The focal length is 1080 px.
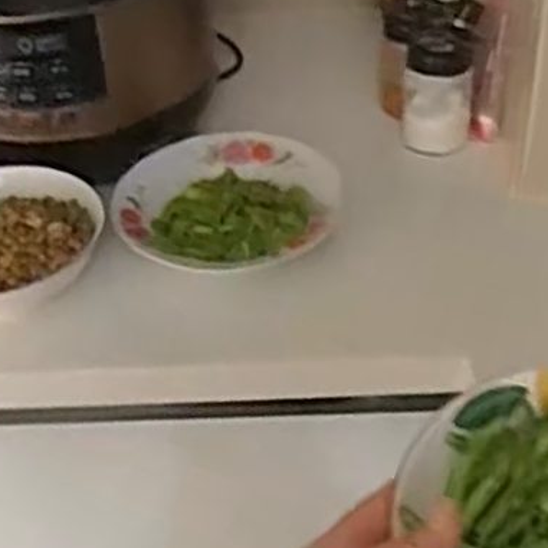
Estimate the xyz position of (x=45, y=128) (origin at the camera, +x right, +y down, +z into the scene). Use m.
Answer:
(-0.200, -0.127, 0.943)

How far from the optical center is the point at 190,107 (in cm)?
102.6

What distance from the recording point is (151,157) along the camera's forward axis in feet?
3.19

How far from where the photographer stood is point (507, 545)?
0.47 meters

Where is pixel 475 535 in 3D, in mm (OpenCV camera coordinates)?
(88, 114, 471)

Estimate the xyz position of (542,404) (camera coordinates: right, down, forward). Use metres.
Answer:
(0.128, 0.062, 0.513)

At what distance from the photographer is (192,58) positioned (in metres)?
1.00

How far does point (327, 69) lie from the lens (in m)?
1.32

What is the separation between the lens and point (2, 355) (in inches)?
40.06

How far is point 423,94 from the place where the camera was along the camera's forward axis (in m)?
1.01

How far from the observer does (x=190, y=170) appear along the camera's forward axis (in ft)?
3.22

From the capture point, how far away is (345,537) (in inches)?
18.43
